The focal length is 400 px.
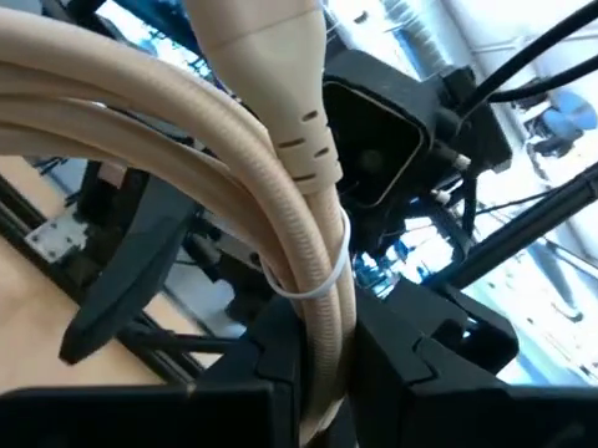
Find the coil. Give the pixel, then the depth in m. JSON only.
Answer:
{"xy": [289, 187], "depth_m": 0.071}

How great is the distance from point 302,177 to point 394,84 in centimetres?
11.3

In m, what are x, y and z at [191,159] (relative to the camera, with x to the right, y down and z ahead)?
(-0.020, -0.012, 0.073)

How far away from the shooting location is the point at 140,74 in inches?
2.47

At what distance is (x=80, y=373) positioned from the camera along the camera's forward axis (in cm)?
50.1

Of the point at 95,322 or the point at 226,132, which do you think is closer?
the point at 226,132

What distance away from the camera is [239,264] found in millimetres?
178

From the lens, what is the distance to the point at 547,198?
592 millimetres

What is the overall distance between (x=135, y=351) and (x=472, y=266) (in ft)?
1.734

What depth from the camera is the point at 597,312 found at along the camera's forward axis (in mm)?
4013

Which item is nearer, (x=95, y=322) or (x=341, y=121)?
(x=95, y=322)

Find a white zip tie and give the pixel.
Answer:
(317, 294)

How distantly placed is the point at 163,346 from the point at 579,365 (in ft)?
15.384

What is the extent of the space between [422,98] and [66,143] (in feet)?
0.454

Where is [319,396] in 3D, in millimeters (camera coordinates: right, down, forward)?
(4, 36, 85)

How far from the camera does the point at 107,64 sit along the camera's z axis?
0.200ft

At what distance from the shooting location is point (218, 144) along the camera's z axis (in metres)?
0.067

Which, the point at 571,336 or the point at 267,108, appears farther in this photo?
the point at 571,336

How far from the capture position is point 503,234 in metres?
0.598
